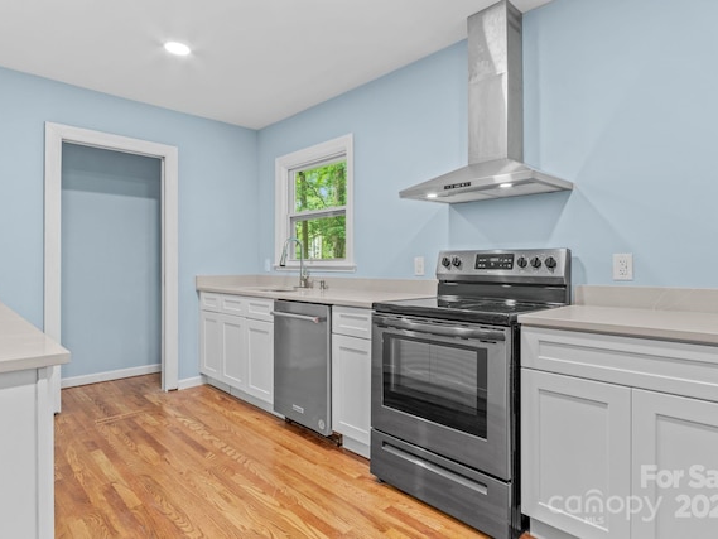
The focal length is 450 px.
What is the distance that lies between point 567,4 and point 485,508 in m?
2.41

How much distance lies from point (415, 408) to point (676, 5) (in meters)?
2.11

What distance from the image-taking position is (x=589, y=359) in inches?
62.2

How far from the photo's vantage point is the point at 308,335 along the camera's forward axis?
278 centimetres

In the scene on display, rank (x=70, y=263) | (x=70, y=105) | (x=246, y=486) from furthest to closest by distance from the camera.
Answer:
(x=70, y=263) > (x=70, y=105) > (x=246, y=486)

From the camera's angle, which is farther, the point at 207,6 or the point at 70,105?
the point at 70,105

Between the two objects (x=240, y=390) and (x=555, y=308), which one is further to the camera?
(x=240, y=390)

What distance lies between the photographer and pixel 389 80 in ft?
10.3

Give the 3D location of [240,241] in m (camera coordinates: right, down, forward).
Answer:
(-1.16, -0.27, 4.37)

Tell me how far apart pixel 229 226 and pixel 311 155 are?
1117 mm

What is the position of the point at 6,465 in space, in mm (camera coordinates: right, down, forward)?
(-762, 424, 980)

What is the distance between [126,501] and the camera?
6.84 feet

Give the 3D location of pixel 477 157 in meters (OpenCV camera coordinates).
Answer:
(0.64, -0.61, 2.40)

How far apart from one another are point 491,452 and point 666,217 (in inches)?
49.6

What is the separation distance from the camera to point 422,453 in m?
2.04

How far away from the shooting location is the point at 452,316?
1930mm

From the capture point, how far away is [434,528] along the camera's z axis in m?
1.86

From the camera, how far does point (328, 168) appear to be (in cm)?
384

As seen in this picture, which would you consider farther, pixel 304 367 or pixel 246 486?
pixel 304 367

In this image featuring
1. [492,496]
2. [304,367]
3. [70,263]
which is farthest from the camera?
[70,263]

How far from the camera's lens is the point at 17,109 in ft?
10.4

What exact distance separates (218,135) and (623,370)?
388 centimetres

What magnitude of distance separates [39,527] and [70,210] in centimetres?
373
